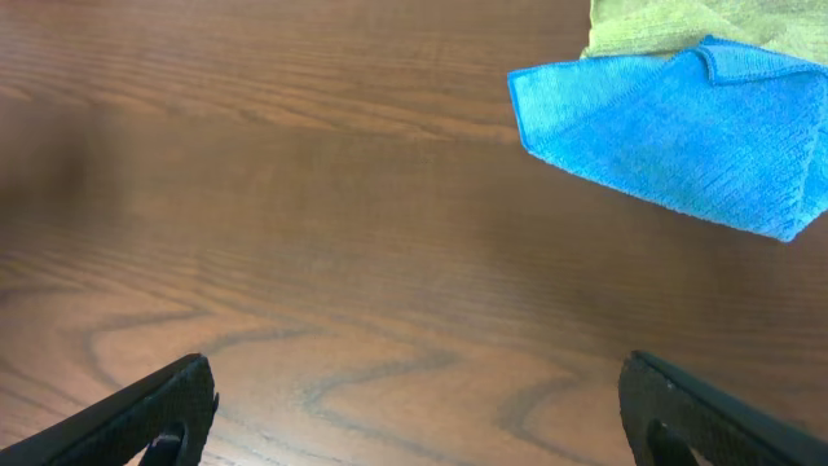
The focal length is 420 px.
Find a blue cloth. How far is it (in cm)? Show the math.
Pixel: (694, 130)
Edge pixels: (652, 201), (693, 48)
Apparent size = sqrt((693 - 652)^2 + (201 - 48)^2) = 158 px
True size: about 12.7 cm
Depth = focal length * true size / apparent size = 420 * 12.7 / 158 = 33.8 cm
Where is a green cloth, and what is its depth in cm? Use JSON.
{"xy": [639, 26], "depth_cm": 34.3}
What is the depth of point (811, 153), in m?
0.286
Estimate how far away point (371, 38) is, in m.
0.423
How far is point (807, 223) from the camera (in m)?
0.299
